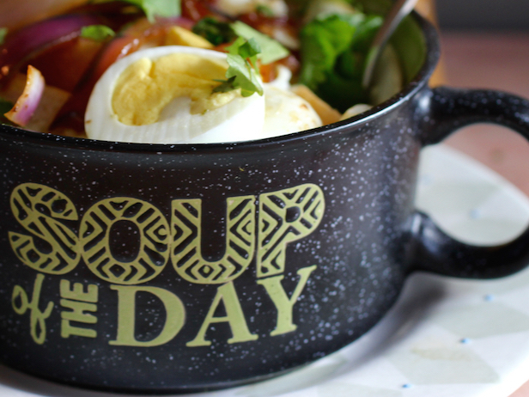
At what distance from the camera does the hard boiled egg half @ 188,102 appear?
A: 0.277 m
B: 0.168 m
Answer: A
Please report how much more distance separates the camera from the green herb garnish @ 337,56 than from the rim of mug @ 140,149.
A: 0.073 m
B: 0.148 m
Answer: A
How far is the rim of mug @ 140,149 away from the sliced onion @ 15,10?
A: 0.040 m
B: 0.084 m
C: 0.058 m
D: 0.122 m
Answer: B
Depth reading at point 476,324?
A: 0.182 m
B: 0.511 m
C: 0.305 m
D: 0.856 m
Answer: C
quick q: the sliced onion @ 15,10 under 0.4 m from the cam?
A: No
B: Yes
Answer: B
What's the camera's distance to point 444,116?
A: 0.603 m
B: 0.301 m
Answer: B
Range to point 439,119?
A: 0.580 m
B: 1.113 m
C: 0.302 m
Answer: C
